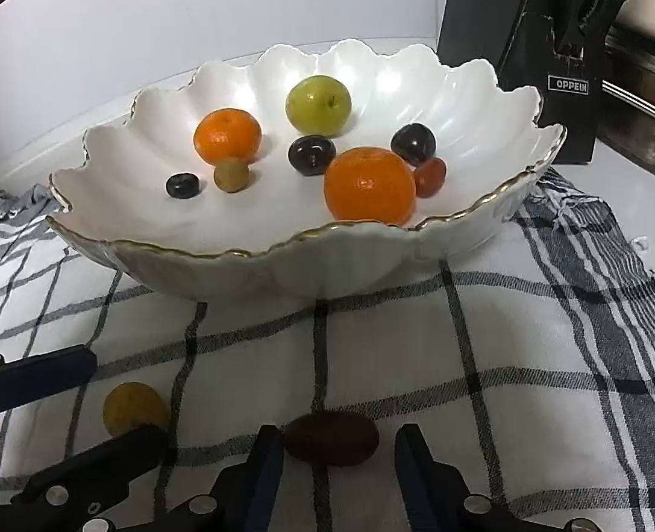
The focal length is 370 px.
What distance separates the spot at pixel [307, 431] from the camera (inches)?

The depth is 4.5 inches.

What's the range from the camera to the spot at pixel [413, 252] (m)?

It's 0.119 meters away.

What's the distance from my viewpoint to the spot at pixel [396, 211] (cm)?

17.4 centimeters from the camera.

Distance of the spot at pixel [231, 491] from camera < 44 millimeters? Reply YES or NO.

NO

